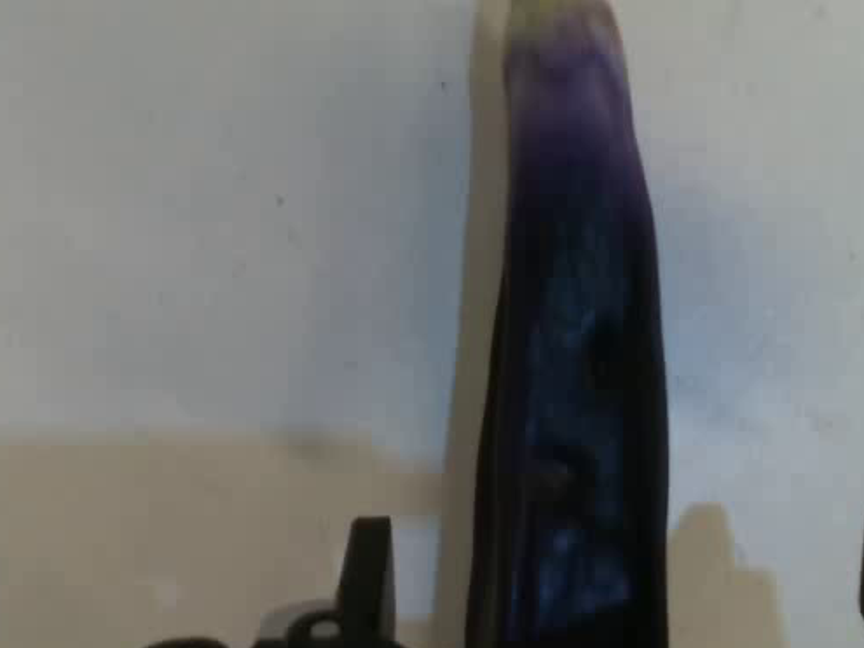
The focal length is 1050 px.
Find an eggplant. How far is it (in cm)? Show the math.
Position in the image: (569, 587)
Opposite edges: (494, 334), (659, 332)
Size in pixels = sqrt((659 - 494)**2 + (334 - 332)**2) = 165 px
Real size ~ 3.4 cm
Depth = focal length * real size / size in pixels = 1050 * 3.4 / 165 = 21.6 cm
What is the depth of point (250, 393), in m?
0.238
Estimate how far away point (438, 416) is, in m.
0.240
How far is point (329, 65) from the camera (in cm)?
24.7
